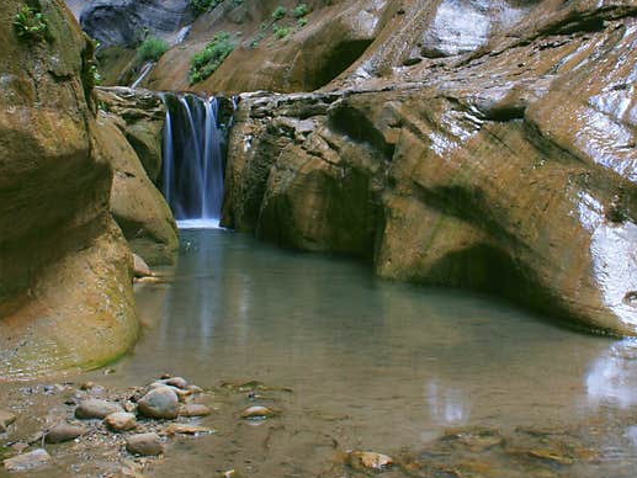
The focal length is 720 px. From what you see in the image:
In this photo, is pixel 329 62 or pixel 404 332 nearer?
pixel 404 332

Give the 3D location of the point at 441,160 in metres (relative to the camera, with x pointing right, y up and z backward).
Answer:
(1.26, 0.80, -7.20)

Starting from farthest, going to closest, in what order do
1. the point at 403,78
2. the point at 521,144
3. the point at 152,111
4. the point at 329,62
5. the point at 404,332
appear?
1. the point at 329,62
2. the point at 152,111
3. the point at 403,78
4. the point at 521,144
5. the point at 404,332

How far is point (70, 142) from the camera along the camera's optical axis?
451cm

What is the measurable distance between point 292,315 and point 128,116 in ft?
24.6

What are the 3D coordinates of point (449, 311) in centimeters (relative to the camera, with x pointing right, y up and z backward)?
(109, -59, -594)

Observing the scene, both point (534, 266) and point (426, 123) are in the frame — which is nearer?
point (534, 266)

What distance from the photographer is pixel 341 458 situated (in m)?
2.89

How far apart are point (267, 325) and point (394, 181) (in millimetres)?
2769

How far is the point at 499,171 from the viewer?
6.49 m

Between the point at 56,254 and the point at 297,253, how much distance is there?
16.3 feet

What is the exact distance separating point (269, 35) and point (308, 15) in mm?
1229

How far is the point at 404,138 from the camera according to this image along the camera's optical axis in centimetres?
782

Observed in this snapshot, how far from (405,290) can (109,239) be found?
2.75 meters

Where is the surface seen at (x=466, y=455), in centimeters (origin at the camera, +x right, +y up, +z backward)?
(59, -85, -287)

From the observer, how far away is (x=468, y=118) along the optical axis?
7220 millimetres

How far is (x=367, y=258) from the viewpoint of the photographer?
8906 millimetres

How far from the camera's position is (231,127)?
1337 centimetres

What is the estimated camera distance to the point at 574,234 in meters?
5.49

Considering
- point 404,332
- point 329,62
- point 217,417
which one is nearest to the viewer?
point 217,417

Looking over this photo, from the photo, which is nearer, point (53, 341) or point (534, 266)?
point (53, 341)

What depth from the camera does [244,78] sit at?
17399mm

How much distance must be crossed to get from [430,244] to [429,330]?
1.95 metres
